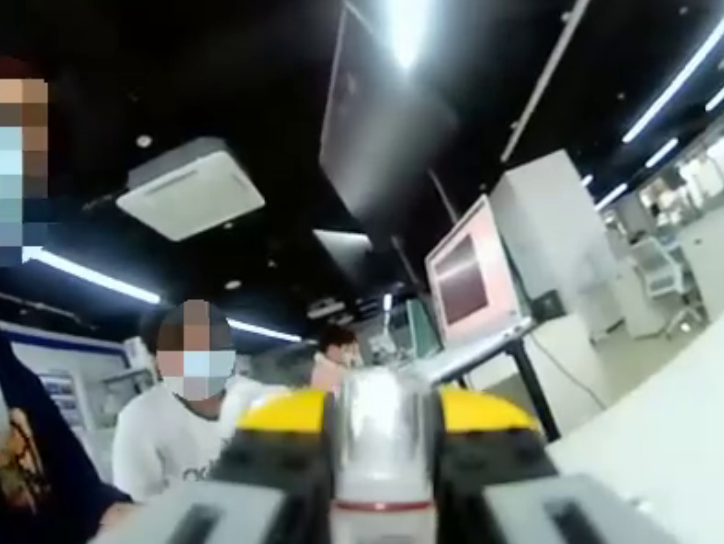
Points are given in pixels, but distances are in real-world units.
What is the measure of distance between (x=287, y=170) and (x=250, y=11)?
1523 mm

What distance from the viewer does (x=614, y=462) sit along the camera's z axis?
0.32m

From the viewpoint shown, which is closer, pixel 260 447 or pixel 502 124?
pixel 260 447

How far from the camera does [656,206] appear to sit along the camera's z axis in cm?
394.5

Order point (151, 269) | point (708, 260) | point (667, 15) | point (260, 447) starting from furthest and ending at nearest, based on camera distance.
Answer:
point (151, 269), point (667, 15), point (708, 260), point (260, 447)

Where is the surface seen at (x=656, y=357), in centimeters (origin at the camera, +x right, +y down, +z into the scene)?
(219.6, 73.0, 224.2)

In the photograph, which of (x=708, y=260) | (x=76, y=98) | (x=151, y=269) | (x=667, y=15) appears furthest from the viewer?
(x=151, y=269)

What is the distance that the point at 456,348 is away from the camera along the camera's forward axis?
76.3cm

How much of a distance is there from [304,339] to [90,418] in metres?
3.49

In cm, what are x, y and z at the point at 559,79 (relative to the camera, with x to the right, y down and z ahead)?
(192.2, -182.2, 304.5)

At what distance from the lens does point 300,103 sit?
7.948 ft

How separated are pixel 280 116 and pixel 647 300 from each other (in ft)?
11.18

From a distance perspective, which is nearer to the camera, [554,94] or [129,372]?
[554,94]

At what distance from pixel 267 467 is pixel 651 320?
12.299 ft

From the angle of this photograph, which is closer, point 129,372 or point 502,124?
point 502,124

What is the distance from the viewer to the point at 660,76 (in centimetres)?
311.1

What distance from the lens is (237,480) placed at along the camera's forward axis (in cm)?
6.6

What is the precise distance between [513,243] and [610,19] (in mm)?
3190

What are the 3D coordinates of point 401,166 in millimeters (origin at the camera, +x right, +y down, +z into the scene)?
(79, -213, 755)

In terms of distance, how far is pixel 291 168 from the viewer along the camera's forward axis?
307.1 cm

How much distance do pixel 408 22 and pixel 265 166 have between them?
160.7 centimetres

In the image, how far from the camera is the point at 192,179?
2430 millimetres

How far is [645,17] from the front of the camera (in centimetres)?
222.0
